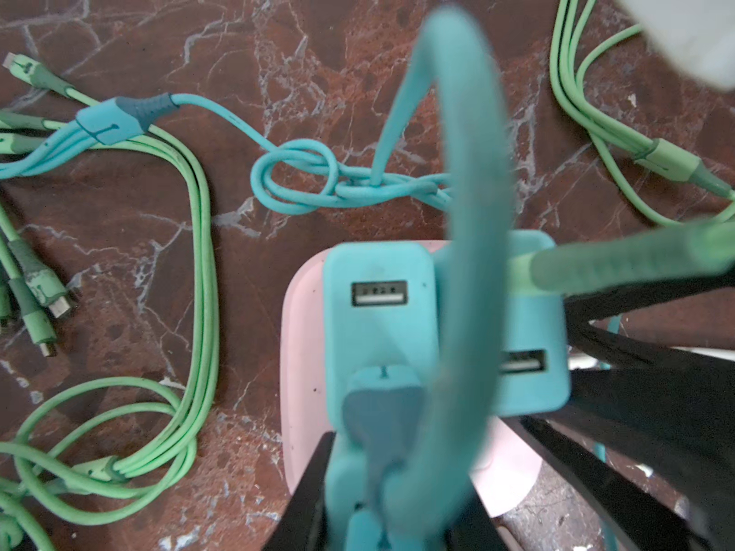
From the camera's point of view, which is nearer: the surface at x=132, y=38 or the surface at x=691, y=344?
surface at x=691, y=344
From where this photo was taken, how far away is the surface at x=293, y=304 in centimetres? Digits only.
11.3
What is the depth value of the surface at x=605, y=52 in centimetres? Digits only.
15.0
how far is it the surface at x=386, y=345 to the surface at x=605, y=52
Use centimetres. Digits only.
19.0
